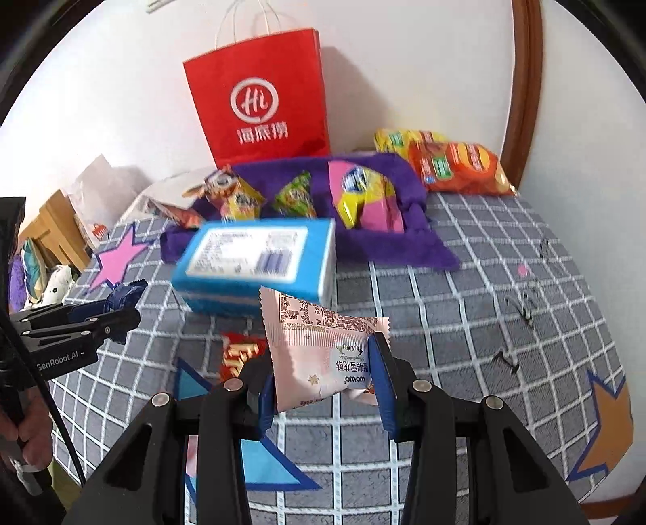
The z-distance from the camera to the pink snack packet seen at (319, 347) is 3.8 inches.
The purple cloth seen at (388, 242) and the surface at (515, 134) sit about 20.7 inches from each other.
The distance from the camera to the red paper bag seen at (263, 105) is 13.0 inches.
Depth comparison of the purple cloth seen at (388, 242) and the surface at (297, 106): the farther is the surface at (297, 106).
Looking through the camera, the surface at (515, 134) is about 15.9 inches away.
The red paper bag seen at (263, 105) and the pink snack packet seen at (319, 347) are 15.8 inches apart.
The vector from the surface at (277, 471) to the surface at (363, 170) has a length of 12.3 inches.
